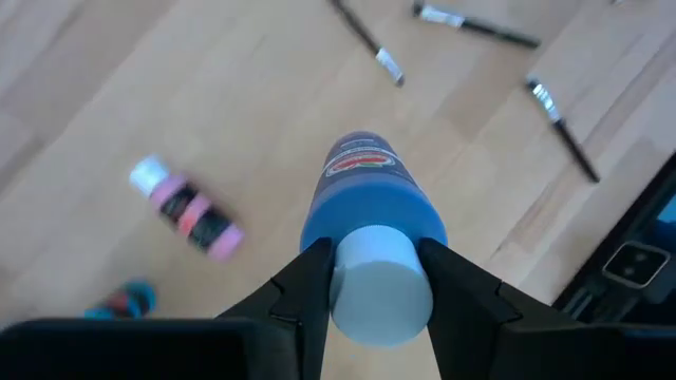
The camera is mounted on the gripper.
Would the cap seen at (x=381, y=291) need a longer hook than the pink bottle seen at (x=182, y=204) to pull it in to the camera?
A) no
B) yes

A

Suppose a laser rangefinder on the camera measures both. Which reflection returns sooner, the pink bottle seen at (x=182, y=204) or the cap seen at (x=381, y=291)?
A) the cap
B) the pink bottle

A

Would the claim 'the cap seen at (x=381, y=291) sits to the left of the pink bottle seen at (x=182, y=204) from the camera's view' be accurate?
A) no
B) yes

A

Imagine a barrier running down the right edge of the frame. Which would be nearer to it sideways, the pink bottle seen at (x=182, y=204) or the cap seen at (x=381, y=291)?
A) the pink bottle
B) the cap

B

